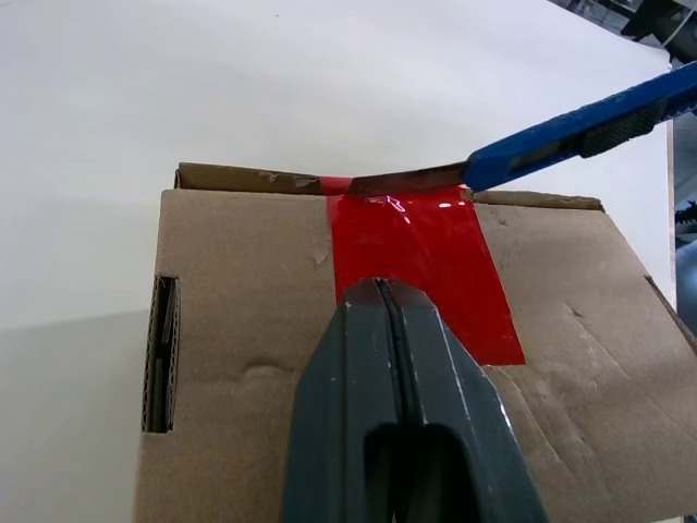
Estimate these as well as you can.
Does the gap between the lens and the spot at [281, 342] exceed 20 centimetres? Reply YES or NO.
NO
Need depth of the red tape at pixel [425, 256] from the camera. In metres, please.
about 0.121 metres
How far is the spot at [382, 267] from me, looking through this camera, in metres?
about 0.115 metres
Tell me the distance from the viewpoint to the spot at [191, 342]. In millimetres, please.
about 91 millimetres
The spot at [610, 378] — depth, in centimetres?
about 11.4 centimetres
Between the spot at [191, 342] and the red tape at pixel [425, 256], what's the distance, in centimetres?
about 6.6 centimetres
